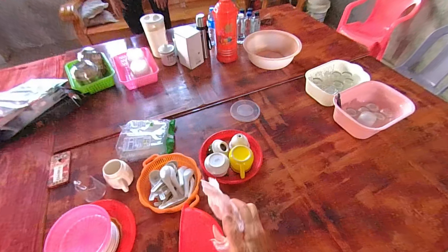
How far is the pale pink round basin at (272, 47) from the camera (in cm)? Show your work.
Edges: (243, 46), (302, 46)
Physical span ≈ 34.8 cm
Span in pixels = 302 − 243 = 59 px
Focal length ≈ 210 px
Distance = focal length × physical span ÷ span in pixels = 210 × 34.8 ÷ 59 = 123.9 cm
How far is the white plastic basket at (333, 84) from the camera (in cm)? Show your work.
Edges: (310, 96), (357, 64)
Physical span ≈ 28.7 cm
Span in pixels = √((357 − 310)² + (96 − 64)²) = 57 px
Distance = focal length × physical span ÷ span in pixels = 210 × 28.7 ÷ 57 = 105.7 cm
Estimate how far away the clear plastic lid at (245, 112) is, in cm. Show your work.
Edges: (230, 111), (260, 111)
Physical span ≈ 15.2 cm
Span in pixels = 260 − 230 = 30 px
Distance = focal length × physical span ÷ span in pixels = 210 × 15.2 ÷ 30 = 106.4 cm
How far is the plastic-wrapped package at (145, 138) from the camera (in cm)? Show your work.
Edges: (117, 141), (174, 141)
Physical span ≈ 25.3 cm
Span in pixels = 174 − 117 = 57 px
Distance = focal length × physical span ÷ span in pixels = 210 × 25.3 ÷ 57 = 93.2 cm
